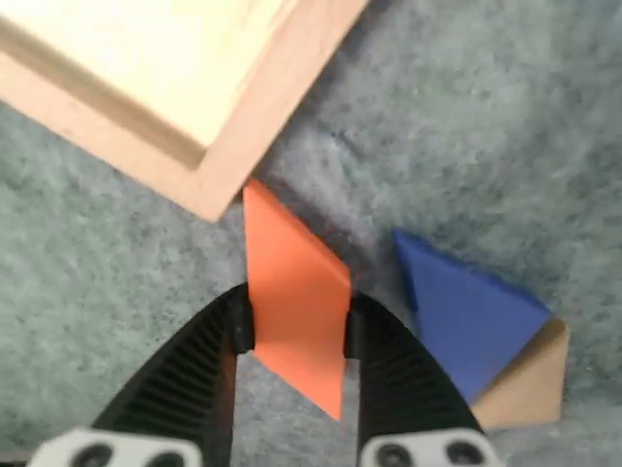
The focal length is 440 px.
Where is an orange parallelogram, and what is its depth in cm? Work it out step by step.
Pixel: (292, 272)
Endpoints: (249, 301), (350, 296)
Apparent size = √((350 − 249)² + (301 − 296)²) = 101 px
True size ≈ 2.6 cm
Distance from the camera = focal length × true size ÷ apparent size = 440 × 2.6 ÷ 101 = 11.3 cm
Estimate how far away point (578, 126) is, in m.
0.10
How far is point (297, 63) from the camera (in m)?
0.08
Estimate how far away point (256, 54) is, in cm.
8.9
